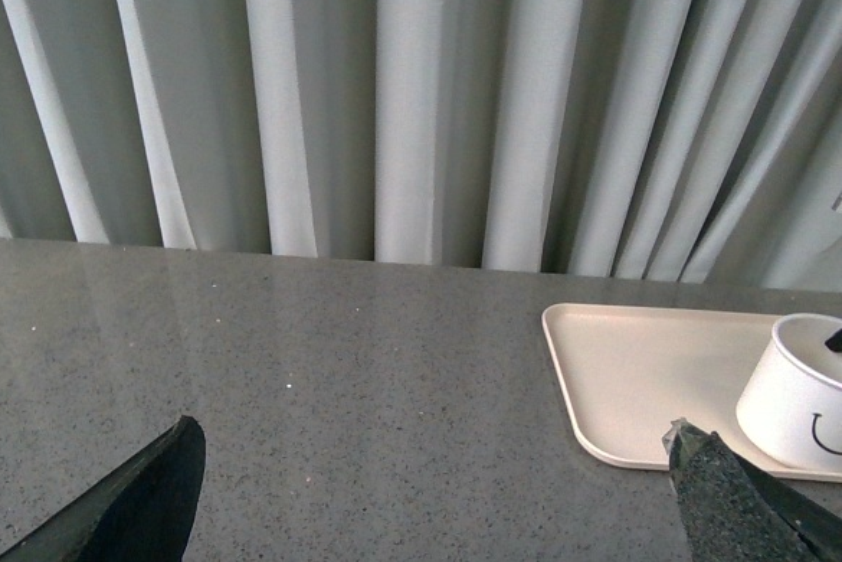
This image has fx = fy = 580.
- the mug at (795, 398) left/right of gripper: right
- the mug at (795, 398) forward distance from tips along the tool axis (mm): 240
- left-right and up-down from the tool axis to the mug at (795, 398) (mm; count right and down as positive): 284, 179
